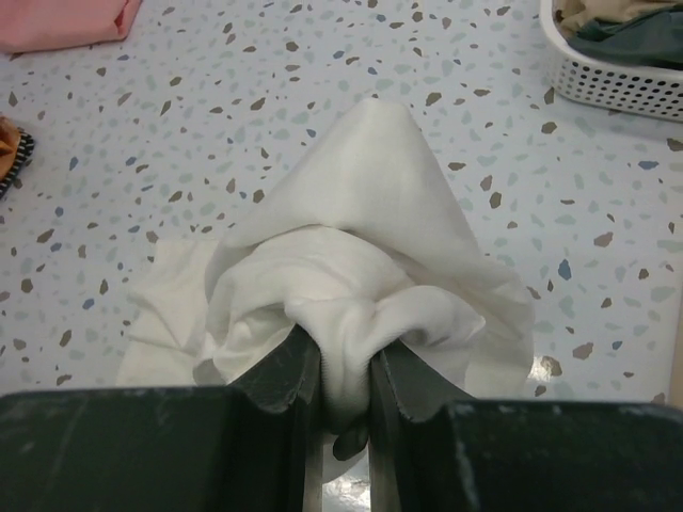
<question>What is the distance between the camera and pixel (x=215, y=241)? No need to be exact.</question>
<answer>about 50 centimetres</answer>
<question>Range to pixel (x=564, y=312)? No need to be exact.</question>
<answer>about 41 centimetres</answer>
<question>How far back from the lens is pixel (x=383, y=361)? No need to be exact.</question>
<answer>about 9 centimetres</answer>
<question>Depth of pixel (x=180, y=206) from the viewer? No need to be exact.</question>
<answer>about 52 centimetres</answer>
<question>I'd like the distance from the camera to pixel (x=562, y=182). No need to be exact.</question>
<answer>about 46 centimetres</answer>
<question>How far is pixel (x=116, y=45) to pixel (x=383, y=361)? No need to be exact.</question>
<answer>about 74 centimetres</answer>
